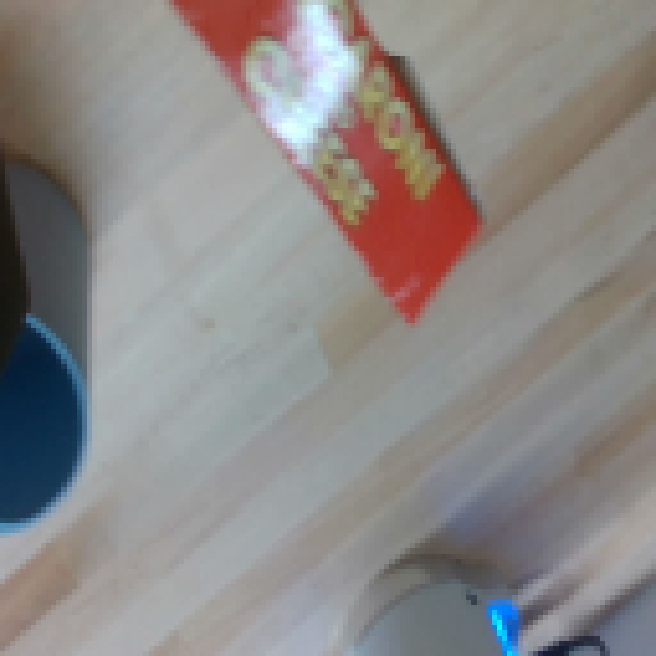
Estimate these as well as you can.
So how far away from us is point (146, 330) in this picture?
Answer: 0.37 m from the camera.
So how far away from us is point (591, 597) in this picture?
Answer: 0.62 m from the camera.
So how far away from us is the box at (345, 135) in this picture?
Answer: 0.19 m from the camera.
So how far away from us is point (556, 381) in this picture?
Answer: 0.49 m from the camera.
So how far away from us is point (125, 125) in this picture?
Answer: 0.33 m from the camera.
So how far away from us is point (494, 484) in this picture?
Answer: 0.52 m from the camera.
